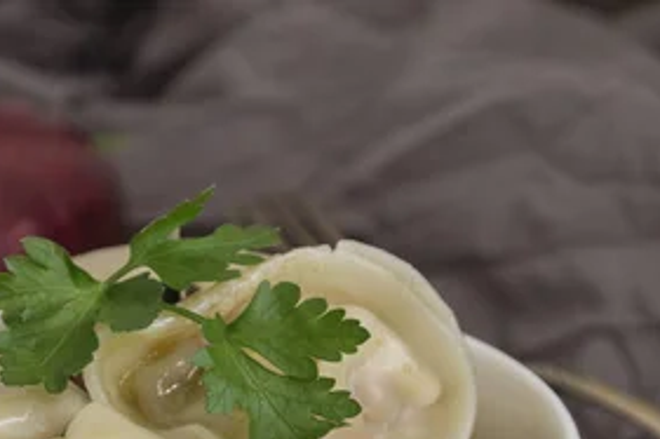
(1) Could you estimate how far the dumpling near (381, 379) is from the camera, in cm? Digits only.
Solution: 46.2
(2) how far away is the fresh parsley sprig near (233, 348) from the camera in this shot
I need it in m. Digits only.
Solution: 0.443
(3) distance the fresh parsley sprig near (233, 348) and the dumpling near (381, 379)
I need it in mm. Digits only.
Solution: 30
